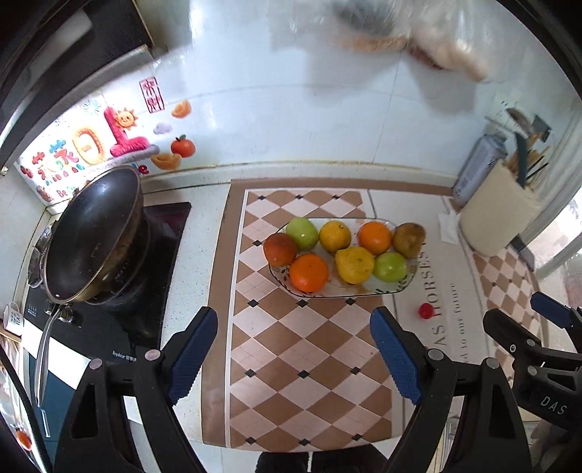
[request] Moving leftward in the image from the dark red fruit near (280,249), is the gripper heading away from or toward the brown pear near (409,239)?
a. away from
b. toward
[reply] a
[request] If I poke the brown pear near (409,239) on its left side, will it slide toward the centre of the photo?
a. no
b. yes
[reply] a
